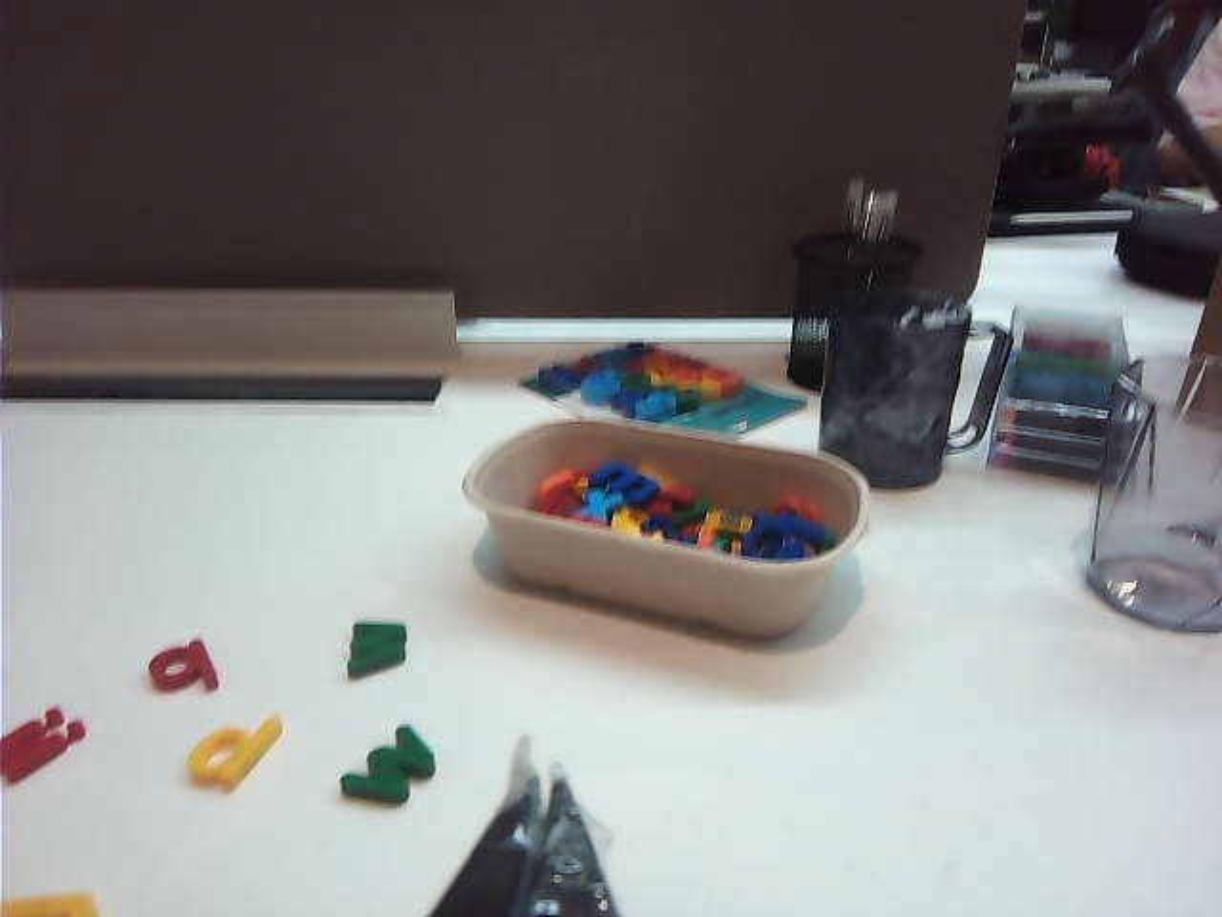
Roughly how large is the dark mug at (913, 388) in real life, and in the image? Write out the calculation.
True span ≈ 11.5 cm
Edge pixels: (903, 485), (925, 291)
Span in pixels = √((925 − 903)² + (485 − 291)²) = 195 px
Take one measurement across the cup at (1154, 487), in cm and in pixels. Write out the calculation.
True span ≈ 12.0 cm
Edge pixels: (1154, 360), (1154, 623)
Span in pixels = 623 − 360 = 263 px
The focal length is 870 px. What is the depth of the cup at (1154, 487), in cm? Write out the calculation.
Distance = focal length × true span / span in pixels = 870 × 12.0 / 263 = 39.7 cm
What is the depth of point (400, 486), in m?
0.51
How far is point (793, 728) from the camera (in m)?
0.33
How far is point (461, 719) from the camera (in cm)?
33.8
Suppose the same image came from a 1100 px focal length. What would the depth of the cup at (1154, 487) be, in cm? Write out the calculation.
Distance = focal length × true span / span in pixels = 1100 × 12.0 / 263 = 50.2 cm
